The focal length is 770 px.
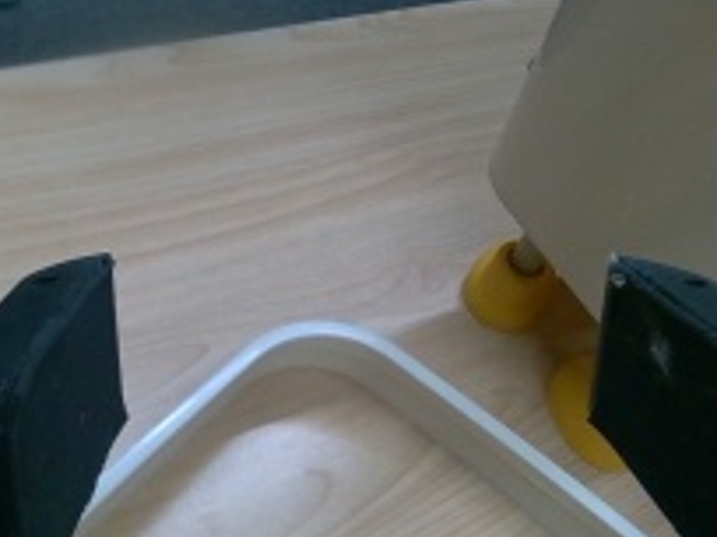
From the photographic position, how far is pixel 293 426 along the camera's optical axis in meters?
0.273

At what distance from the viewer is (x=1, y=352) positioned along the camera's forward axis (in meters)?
0.070

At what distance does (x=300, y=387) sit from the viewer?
284 millimetres

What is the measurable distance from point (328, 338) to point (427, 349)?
1.75 inches

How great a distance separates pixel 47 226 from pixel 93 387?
0.236m

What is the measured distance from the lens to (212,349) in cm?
28.3

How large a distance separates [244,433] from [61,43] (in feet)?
4.025

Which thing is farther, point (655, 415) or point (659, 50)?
point (659, 50)

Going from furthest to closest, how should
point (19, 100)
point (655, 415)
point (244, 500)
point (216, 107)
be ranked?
point (216, 107) → point (19, 100) → point (244, 500) → point (655, 415)

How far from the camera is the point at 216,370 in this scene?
27.8 cm

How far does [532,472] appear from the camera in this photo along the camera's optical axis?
273 mm

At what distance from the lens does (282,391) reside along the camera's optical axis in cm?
28.1

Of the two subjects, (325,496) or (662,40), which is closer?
(662,40)

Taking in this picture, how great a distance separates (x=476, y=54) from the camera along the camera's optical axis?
45.2cm

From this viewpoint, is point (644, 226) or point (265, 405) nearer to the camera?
point (644, 226)

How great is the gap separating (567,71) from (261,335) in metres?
0.143

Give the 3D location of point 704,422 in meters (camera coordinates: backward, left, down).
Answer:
(-0.080, -0.034, 0.015)

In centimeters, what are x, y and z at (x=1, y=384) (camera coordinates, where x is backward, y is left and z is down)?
(-6.4, 3.1, 1.0)

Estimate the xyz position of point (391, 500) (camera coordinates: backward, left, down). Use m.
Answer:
(-0.267, -0.011, 0.081)

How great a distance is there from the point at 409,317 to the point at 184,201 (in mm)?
107

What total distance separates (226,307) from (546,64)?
14.5cm

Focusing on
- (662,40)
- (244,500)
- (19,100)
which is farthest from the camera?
(19,100)

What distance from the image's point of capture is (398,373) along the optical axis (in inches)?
11.45
